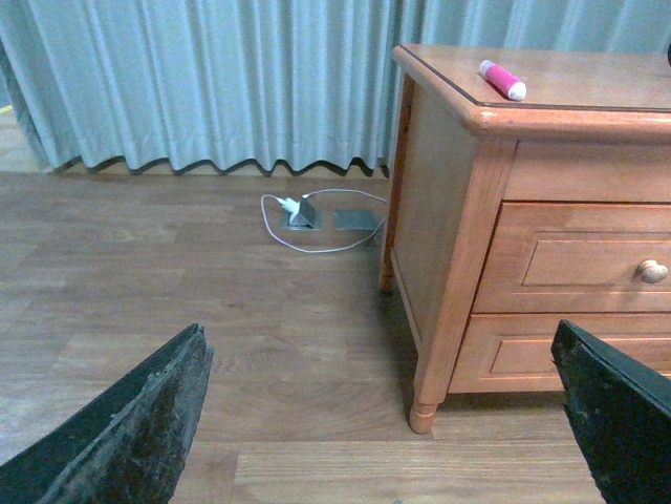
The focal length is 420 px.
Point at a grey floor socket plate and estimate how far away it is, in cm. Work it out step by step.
Position in the image: (348, 219)
Edge pixels: (336, 220), (374, 220)
Apparent size = 374 - 336 = 38 px
True size ≈ 11.6 cm
Distance = focal length · true size / apparent size = 420 · 11.6 / 38 = 128.2 cm
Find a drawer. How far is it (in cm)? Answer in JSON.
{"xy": [567, 257], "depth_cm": 46.1}
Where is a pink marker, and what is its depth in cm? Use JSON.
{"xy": [511, 86], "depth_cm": 36.7}
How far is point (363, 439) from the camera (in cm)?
65.3
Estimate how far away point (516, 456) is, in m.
0.634
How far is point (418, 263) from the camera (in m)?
0.633
